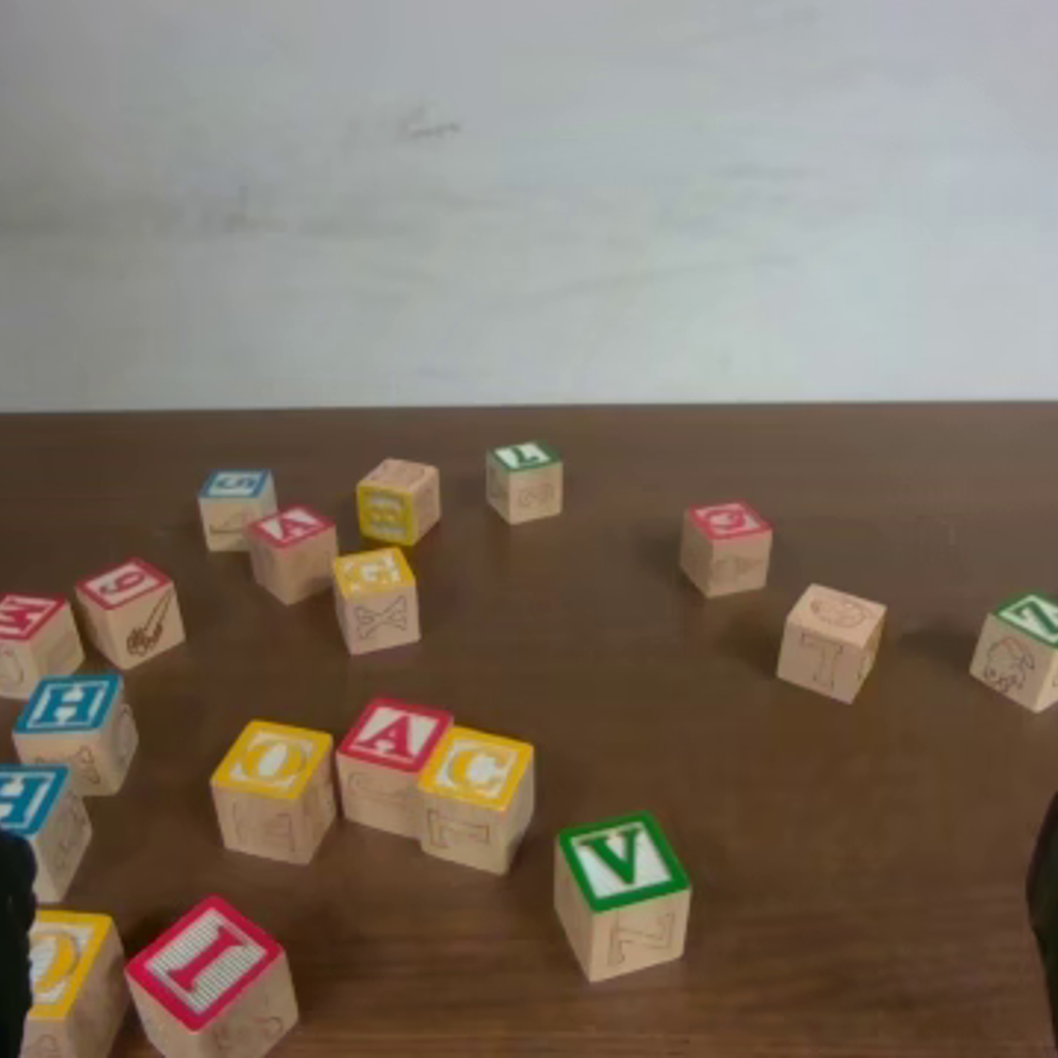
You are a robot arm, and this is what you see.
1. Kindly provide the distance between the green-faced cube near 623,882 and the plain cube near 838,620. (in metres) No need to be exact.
Around 0.15 metres
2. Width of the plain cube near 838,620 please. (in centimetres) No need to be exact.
Around 3 centimetres
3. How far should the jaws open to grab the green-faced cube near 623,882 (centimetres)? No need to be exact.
Around 4 centimetres
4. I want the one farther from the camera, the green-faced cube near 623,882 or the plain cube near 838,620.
The plain cube
